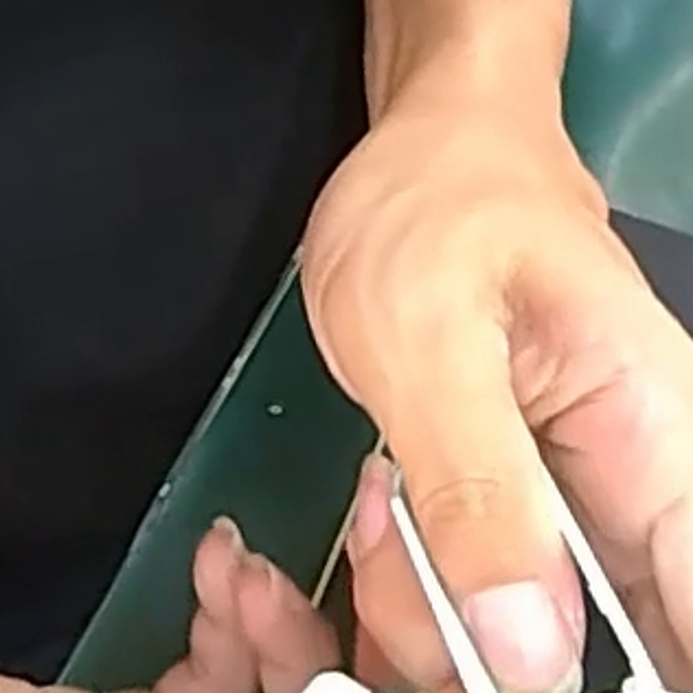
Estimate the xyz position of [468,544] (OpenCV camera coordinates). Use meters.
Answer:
(0.020, 0.031, 0.205)

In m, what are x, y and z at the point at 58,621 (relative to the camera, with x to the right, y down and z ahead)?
(-0.086, 0.082, 0.392)

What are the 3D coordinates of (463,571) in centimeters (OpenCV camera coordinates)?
(1.9, 3.6, 20.7)

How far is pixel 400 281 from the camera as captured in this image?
0.682 ft

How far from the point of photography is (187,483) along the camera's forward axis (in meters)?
0.389

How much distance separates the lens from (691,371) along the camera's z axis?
0.210m

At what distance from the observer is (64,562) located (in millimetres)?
394

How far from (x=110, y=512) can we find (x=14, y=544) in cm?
3.0

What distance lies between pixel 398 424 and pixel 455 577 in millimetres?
26

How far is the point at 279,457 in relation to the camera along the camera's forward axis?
0.393 m

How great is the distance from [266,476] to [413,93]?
168 millimetres

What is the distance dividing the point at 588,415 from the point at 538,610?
0.033 metres

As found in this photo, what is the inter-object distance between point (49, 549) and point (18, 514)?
0.015m

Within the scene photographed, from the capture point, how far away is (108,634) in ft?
1.214

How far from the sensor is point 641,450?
0.668 feet

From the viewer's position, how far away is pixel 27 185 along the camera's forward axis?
0.368 metres

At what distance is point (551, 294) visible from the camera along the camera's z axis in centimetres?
21.5

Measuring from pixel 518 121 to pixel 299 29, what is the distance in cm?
14.9
